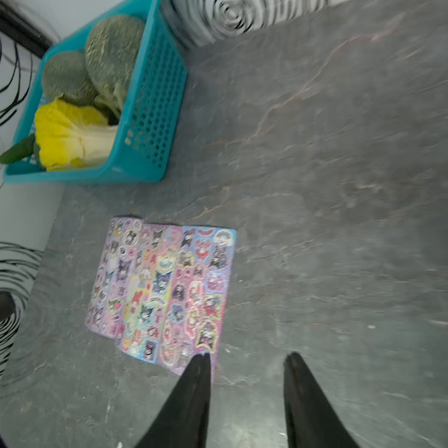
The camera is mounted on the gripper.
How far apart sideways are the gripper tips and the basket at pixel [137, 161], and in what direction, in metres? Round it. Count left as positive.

0.15

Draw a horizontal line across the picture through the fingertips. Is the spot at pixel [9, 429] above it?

no

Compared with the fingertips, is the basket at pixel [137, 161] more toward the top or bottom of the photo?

top

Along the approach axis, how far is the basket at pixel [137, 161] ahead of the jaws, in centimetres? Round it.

27

